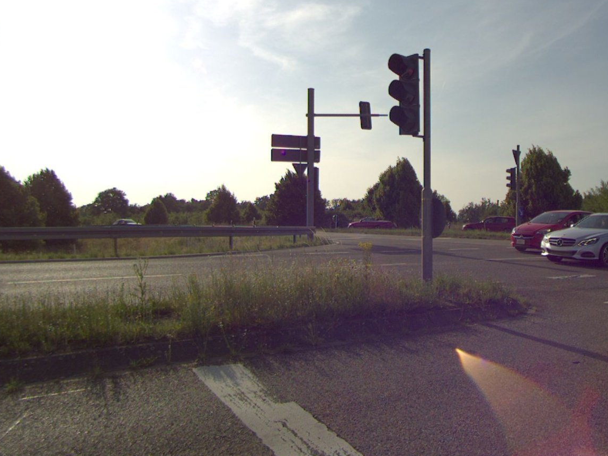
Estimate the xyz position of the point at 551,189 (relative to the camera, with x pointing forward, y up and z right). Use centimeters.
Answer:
(4374, 314, 2141)

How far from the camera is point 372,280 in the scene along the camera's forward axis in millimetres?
7184

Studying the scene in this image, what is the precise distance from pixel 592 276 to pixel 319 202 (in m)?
56.3

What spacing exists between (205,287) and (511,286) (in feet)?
19.0

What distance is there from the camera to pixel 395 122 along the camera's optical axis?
761 cm

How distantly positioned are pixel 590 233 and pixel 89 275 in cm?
1261

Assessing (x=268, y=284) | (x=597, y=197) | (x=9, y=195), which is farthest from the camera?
(x=597, y=197)

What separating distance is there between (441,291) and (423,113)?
2.59 meters

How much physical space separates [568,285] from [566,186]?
130ft

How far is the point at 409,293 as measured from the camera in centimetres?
693

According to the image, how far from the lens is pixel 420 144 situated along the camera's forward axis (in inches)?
303

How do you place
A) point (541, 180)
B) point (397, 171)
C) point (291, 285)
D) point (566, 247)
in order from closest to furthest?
point (291, 285) → point (566, 247) → point (541, 180) → point (397, 171)

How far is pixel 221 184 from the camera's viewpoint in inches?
3059

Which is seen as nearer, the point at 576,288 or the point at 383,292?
the point at 383,292

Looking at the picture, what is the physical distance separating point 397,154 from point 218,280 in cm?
5289

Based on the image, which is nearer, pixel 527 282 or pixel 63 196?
pixel 527 282

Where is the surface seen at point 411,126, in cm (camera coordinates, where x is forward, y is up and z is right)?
(751, 142, 158)

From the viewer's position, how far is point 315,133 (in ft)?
86.1

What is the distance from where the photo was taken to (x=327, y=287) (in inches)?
263

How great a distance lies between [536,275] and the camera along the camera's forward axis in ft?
35.8

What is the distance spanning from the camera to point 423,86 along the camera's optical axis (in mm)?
7712

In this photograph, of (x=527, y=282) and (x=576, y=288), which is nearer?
(x=576, y=288)

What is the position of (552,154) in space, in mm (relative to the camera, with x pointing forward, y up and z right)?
(45520, 6352, 22427)
